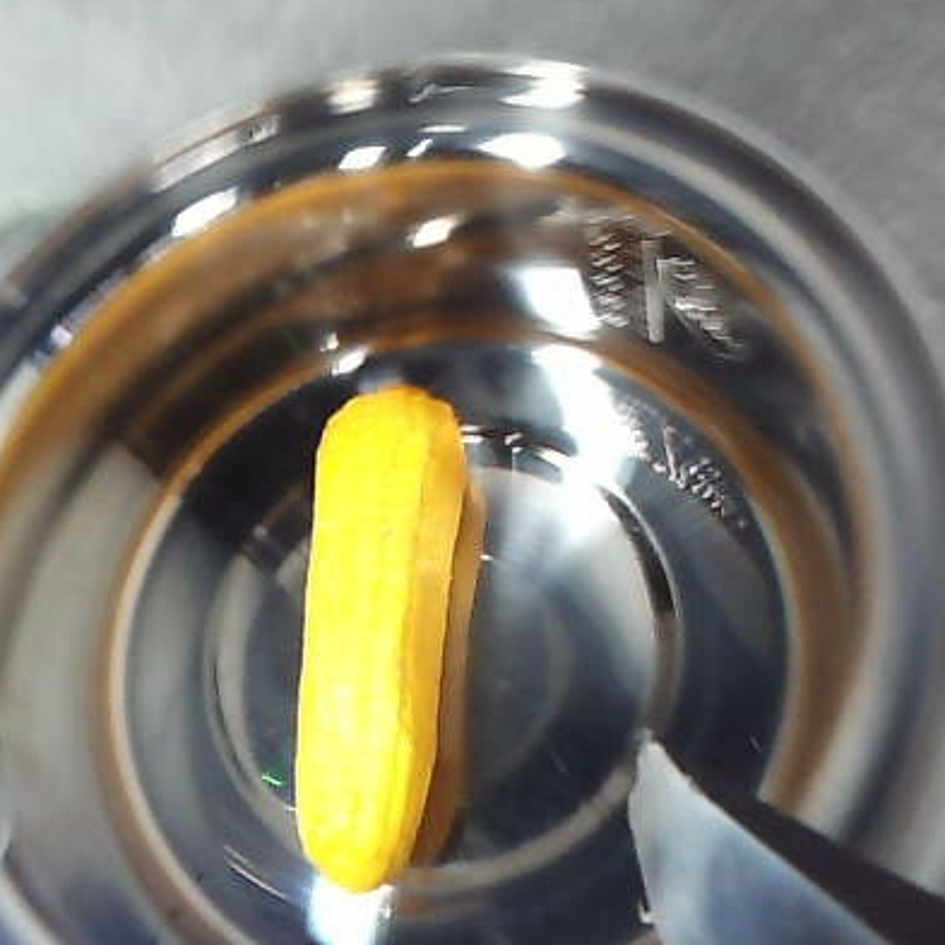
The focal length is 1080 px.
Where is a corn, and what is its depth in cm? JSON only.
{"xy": [378, 636], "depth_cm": 26.5}
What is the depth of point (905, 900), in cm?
9.3
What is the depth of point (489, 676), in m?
0.32
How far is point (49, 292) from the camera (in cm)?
27.8
